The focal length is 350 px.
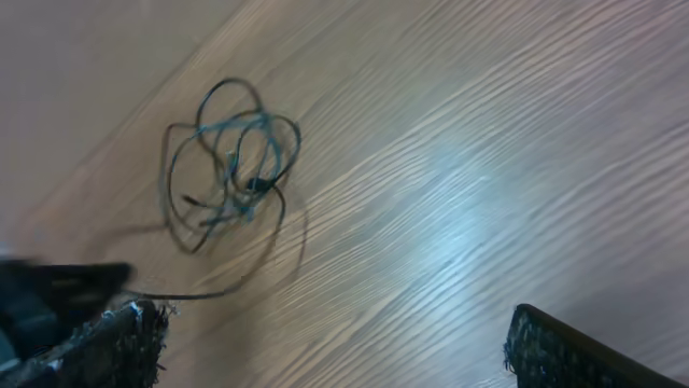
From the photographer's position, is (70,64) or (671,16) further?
(70,64)

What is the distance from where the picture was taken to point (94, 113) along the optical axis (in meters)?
0.646

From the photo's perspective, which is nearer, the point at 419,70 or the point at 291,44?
the point at 419,70

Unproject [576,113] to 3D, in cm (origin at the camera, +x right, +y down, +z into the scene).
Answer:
(24.8, -8.3, 36.6)

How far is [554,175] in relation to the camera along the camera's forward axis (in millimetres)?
366

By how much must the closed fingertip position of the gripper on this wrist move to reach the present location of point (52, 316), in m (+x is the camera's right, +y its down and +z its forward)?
(-0.222, 0.060, 0.171)

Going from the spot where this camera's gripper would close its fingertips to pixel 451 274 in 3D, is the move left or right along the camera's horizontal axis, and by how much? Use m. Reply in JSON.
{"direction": "right", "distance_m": 0.124}

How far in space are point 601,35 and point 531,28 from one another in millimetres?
69

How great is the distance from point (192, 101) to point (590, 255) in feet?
2.025

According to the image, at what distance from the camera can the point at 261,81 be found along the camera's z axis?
55.4 cm

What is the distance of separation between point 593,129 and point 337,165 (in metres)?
0.292

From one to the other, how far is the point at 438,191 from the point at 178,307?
44.1 centimetres

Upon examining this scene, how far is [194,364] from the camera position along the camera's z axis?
52.3 cm

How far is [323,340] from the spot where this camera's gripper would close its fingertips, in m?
0.383

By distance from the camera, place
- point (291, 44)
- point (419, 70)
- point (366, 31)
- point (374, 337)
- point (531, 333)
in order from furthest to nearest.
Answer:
point (291, 44)
point (366, 31)
point (419, 70)
point (374, 337)
point (531, 333)

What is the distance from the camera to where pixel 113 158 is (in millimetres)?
680

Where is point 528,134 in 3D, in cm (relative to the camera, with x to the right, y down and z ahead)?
(20.5, -6.4, 38.2)

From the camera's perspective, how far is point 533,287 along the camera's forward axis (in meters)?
0.358

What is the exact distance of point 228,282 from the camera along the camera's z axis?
0.520 meters

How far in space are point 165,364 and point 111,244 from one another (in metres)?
0.251

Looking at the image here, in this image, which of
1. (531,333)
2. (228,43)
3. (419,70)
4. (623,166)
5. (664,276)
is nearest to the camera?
(531,333)

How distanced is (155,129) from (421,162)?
49.6 cm

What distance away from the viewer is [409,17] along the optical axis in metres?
0.464

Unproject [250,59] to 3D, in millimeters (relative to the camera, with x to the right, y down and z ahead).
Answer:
(-149, -216, 571)

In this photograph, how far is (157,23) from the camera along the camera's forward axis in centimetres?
56.4

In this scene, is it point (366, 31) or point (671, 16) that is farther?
point (366, 31)

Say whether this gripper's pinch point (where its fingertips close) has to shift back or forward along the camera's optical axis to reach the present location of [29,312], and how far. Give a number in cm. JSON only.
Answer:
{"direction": "forward", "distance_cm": 16.7}
